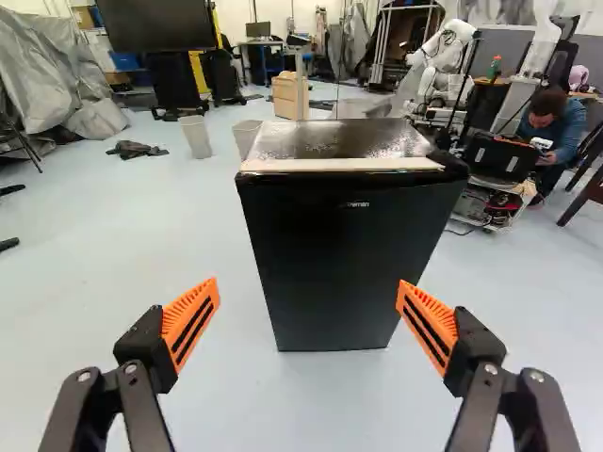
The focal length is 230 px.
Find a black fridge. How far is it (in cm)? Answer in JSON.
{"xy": [341, 250], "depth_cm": 56.4}
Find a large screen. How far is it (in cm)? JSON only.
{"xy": [158, 23], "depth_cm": 288.2}
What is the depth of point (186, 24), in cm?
289.2
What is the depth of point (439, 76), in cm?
218.6
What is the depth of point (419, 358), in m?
0.929
